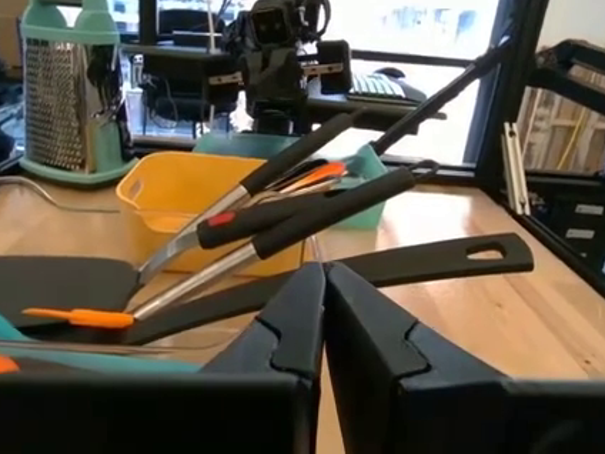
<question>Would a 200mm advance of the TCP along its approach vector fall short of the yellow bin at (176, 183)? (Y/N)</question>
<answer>Y.</answer>
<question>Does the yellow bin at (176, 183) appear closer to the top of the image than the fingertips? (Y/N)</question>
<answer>Y.</answer>
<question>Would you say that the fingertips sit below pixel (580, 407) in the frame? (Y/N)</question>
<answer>N.</answer>
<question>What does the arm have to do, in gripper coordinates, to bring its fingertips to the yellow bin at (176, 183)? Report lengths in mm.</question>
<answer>Left 127mm; down 106mm; forward 410mm.</answer>
